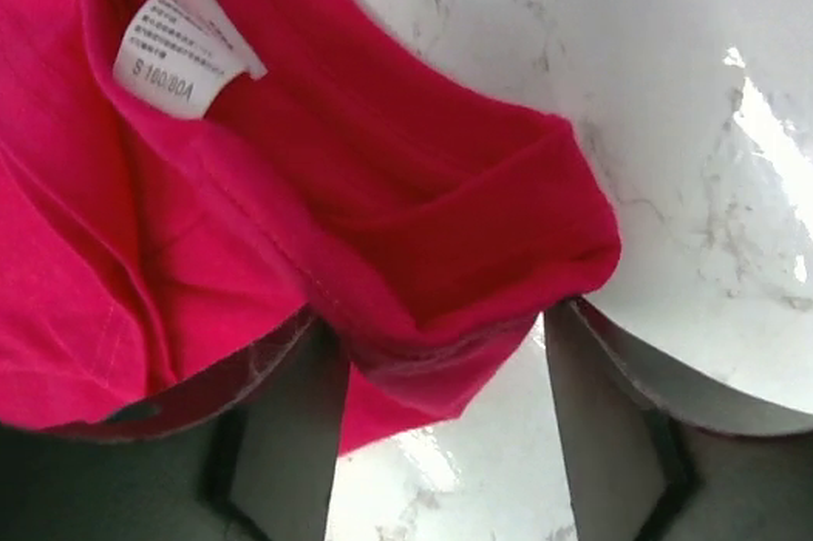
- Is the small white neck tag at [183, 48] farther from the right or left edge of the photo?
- Right.
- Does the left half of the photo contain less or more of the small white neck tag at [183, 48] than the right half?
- More.
